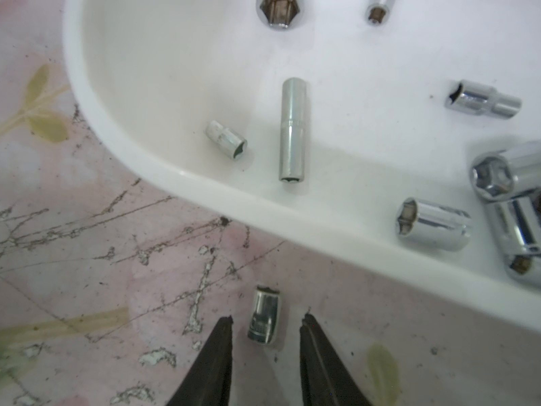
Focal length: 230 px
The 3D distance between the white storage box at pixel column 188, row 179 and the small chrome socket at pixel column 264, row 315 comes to 7.2 cm.
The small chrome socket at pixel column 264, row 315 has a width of 1.2 cm.
